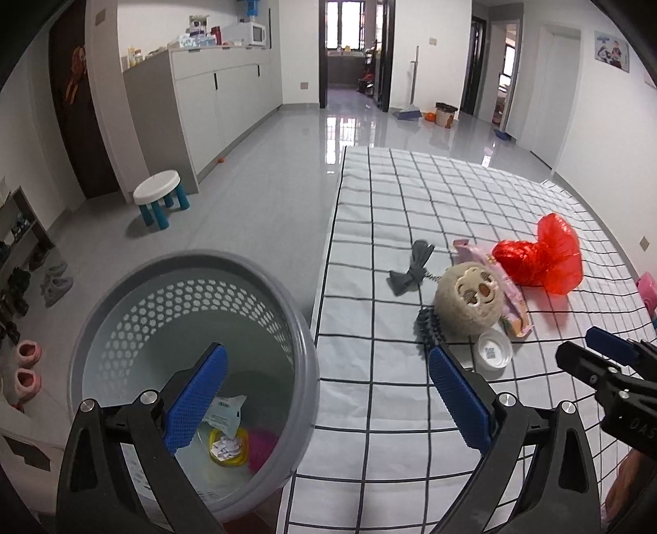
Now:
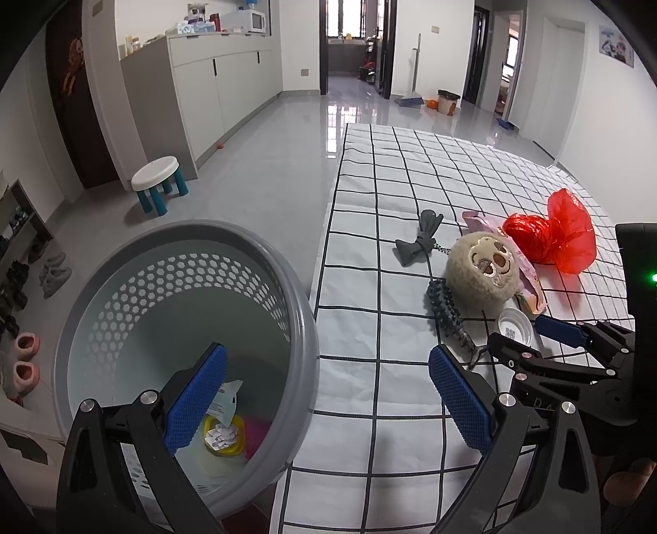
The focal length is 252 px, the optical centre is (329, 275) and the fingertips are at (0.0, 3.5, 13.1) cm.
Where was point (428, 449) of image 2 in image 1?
[415, 459]
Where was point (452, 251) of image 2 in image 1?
[440, 282]
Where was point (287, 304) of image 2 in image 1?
[289, 328]
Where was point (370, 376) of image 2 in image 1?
[364, 395]
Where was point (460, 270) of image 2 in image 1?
[447, 300]
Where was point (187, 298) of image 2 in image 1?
[193, 319]
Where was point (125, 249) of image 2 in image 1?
[136, 274]
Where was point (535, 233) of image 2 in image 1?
[522, 258]
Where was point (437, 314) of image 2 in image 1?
[425, 340]
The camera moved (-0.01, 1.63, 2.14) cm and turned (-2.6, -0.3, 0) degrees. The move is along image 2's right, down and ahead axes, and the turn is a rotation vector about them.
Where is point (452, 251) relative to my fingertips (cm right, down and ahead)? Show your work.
Match in image 1: (440, 282)
Lens distortion: too large to triangulate
Depth by eye ≈ 18.4 cm
Right of the camera ≈ 9.8 cm
Down from the camera ≈ -1.9 cm
Offset = (right, down, depth) − fingertips = (9.8, -1.9, 18.4) − (0.0, 3.5, 13.1) = (9.8, -5.4, 5.3) cm
Between the fingers? no
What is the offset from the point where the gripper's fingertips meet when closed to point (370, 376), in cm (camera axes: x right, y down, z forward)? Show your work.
Match in image 1: (364, 395)
Lens distortion: small
Without the rotation = (364, 395) rotated by (2.6, 0.3, 0) degrees = (365, 381)
Parallax in x = 365 − 370 = -5 px, too small to triangulate
Depth by eye ≈ 15.4 cm
Right of the camera ≈ 2.7 cm
Down from the camera ≈ 6.6 cm
Offset = (right, down, depth) − fingertips = (2.7, 6.6, 15.4) − (0.0, 3.5, 13.1) = (2.7, 3.1, 2.3) cm
Between the fingers? no
